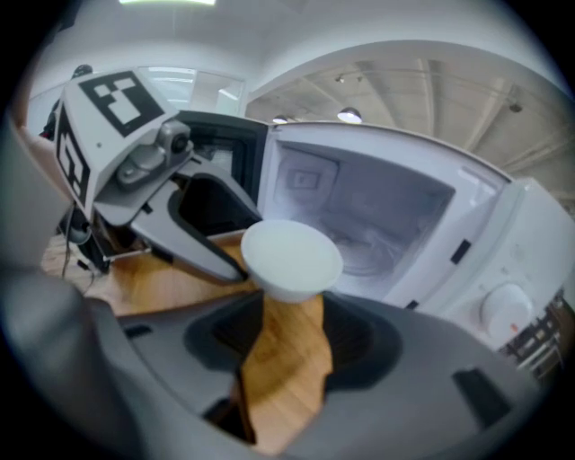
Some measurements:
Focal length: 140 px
Of the spot at <199, 159> and the spot at <193, 300>, the more distant from the viewpoint is the spot at <193, 300>.
Of the spot at <326, 161> and the spot at <224, 125>, the more distant from the viewpoint is the spot at <326, 161>.
Of the spot at <206, 121> and the spot at <221, 277>, the more distant from the viewpoint is the spot at <206, 121>.
As the crow flies, the spot at <206, 121> to the spot at <218, 119> is 2.1 cm.
The spot at <218, 119> is at a depth of 17.1 cm.
